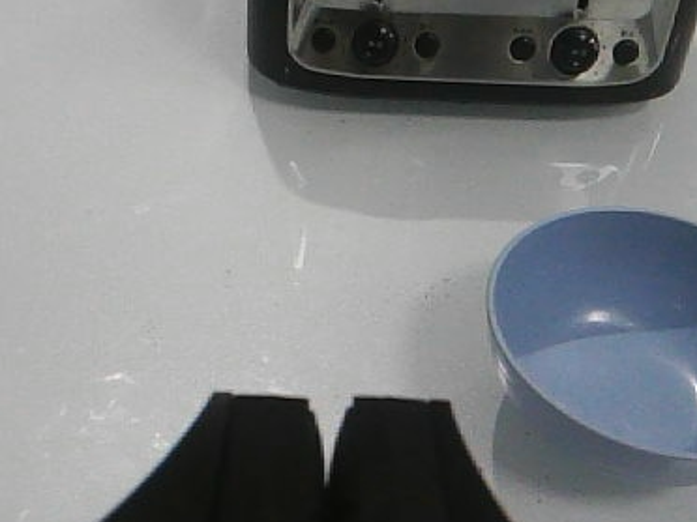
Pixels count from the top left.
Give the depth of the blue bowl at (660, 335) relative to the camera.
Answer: 43.4 cm
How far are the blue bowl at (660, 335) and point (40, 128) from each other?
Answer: 36.1 cm
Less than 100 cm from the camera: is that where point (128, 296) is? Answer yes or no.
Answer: yes
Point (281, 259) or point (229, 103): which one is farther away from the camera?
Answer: point (229, 103)
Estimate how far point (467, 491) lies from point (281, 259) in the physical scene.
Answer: 37.8 cm
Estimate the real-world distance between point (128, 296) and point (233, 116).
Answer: 15.5 cm
